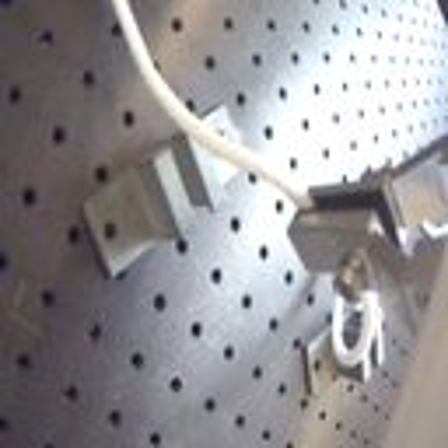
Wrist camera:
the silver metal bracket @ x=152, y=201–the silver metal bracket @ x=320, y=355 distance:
0.146 m
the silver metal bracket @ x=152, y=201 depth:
0.162 m
